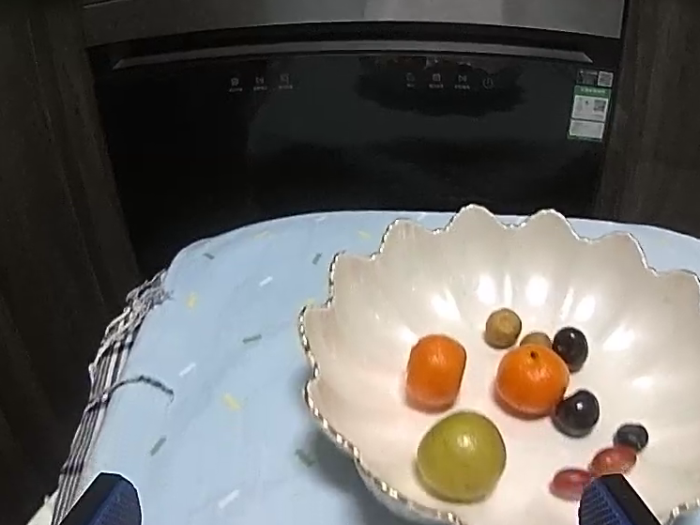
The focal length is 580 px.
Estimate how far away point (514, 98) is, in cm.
56.8
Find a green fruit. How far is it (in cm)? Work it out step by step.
Position in the image: (462, 454)
Edges: (425, 434), (498, 479)
Size in pixels = √((498 - 425)² + (479 - 434)²) = 86 px
Real size ≈ 4.6 cm
Depth = focal length · real size / size in pixels = 580 · 4.6 / 86 = 31.0 cm
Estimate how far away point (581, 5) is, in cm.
49.2
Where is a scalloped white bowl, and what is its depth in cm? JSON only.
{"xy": [665, 369], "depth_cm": 36.0}
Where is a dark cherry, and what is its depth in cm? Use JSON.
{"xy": [577, 416], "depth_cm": 33.2}
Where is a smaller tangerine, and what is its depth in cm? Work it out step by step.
Position in the image: (436, 361)
Edges: (427, 411), (442, 334)
Size in pixels = √((442 - 427)² + (411 - 334)²) = 78 px
Real size ≈ 4.8 cm
Depth = focal length · real size / size in pixels = 580 · 4.8 / 78 = 35.7 cm
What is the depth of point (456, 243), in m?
0.425
